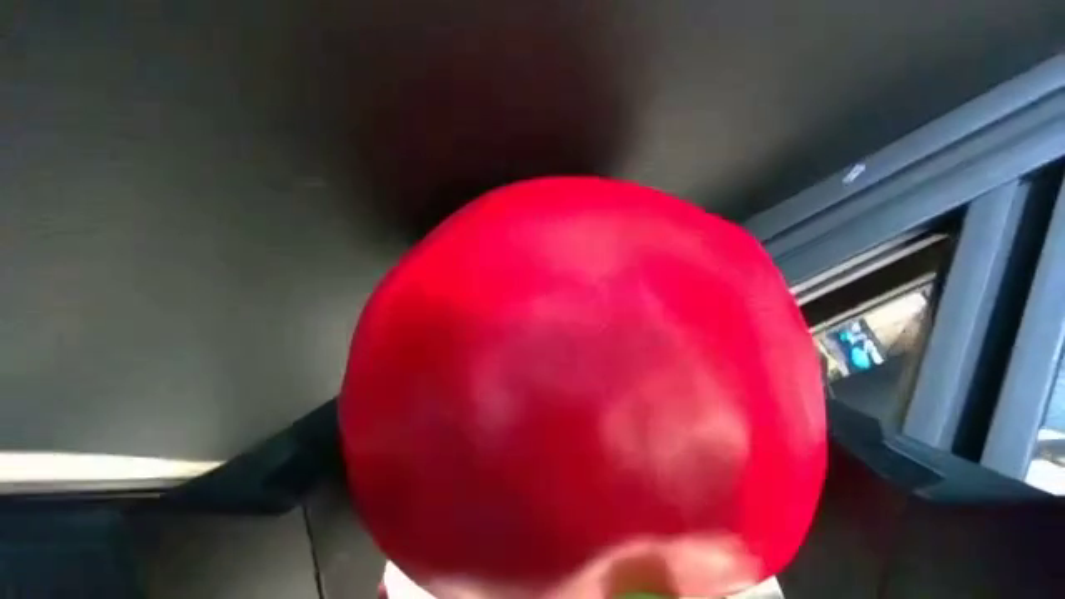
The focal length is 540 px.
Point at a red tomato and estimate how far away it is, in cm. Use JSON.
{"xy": [583, 400], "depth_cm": 6.2}
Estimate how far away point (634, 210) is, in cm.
6.9
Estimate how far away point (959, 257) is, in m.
0.113
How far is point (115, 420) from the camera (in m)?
0.119
